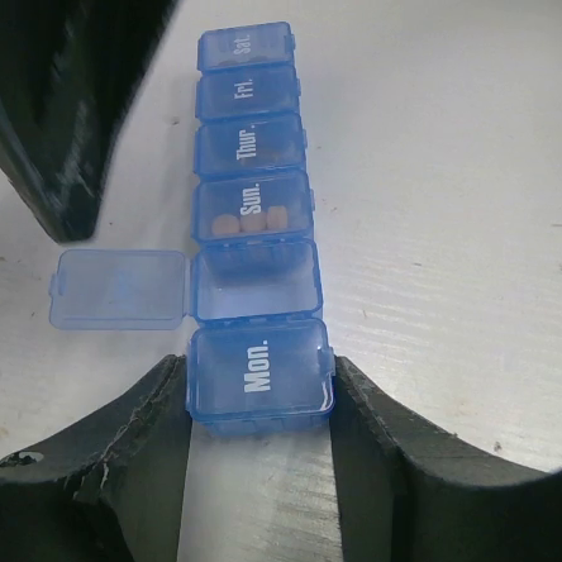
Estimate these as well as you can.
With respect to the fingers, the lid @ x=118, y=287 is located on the left.
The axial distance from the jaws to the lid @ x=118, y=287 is 3.2 cm.
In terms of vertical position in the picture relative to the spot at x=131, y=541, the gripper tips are further up.
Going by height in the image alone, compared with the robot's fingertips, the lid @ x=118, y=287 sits higher.
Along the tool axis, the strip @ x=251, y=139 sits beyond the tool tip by 7.6 cm.
